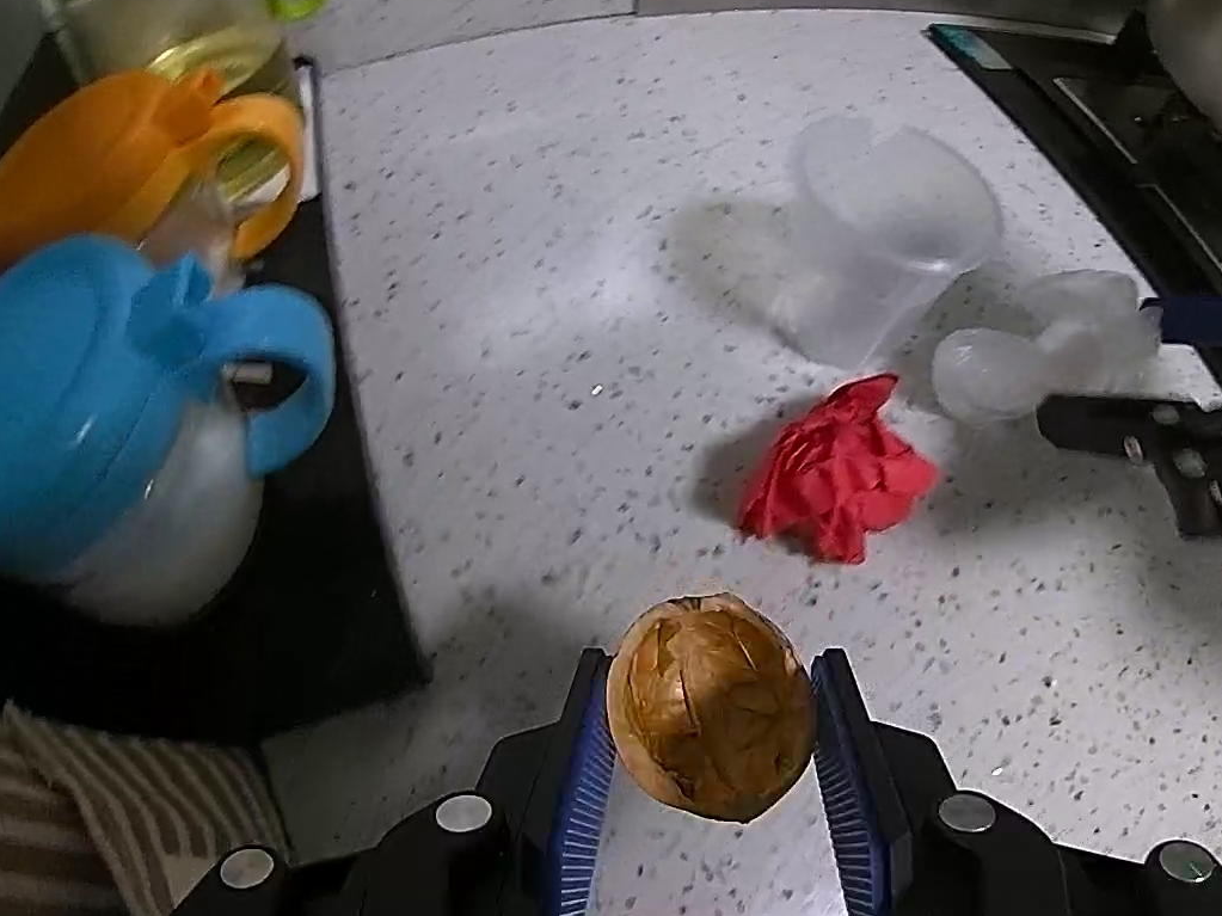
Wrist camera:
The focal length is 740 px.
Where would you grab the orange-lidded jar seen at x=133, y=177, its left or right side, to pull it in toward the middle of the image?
Right.
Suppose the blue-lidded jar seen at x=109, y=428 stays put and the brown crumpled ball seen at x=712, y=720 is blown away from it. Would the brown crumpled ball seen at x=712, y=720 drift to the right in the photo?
Yes.
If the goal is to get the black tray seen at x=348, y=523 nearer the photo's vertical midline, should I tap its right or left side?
Left.
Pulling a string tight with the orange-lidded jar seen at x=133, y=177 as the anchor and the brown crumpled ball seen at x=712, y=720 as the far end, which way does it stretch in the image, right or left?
Right.
